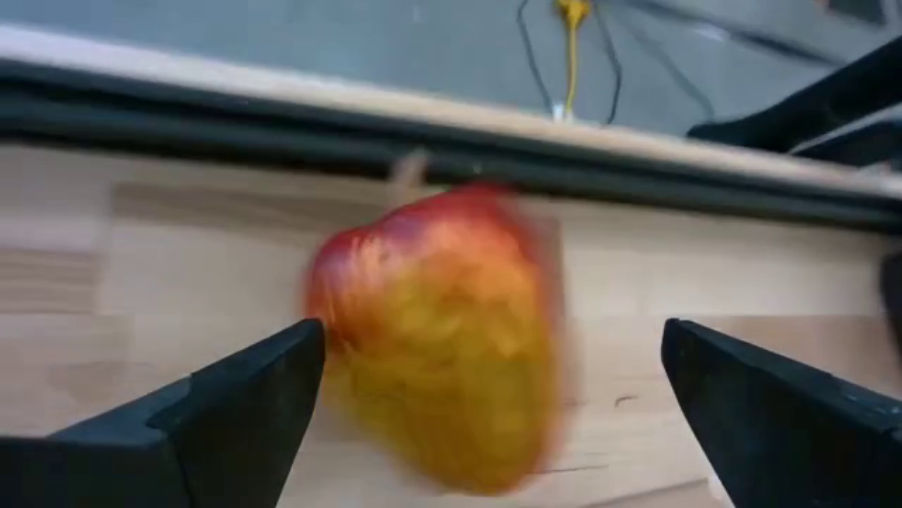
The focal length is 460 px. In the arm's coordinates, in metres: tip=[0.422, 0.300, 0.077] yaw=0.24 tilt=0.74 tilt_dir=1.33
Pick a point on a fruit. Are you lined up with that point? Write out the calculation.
Fruit: at (440, 332)
Going straight down, the gripper lands at: (408, 359)
Error right in the picture ≈ -0.006 m, ignoring height (the point only appears right of the landing spot because of the viewpoint)
Error up in the picture ≈ 0.004 m
Picture right, in the arm's axes = (cos(yaw), sin(yaw)) = (cos(0.24), sin(0.24)) = (0.971, 0.238)
Picture up, in the arm's axes = (-sin(yaw), cos(yaw)) = (-0.238, 0.971)
Move = error right · picture right + error up · picture up = -0.006 · (0.971, 0.238) + 0.004 · (-0.238, 0.971) = (-0.007, 0.002) m
Target = tip + move = (0.422, 0.300) + (-0.007, 0.002) = (0.415, 0.302) m
Distance to move = √((-0.007)² + 0.002²) = 0.007 m
Lined up (within 0.02 m)? 0.007 < 0.02, so yes
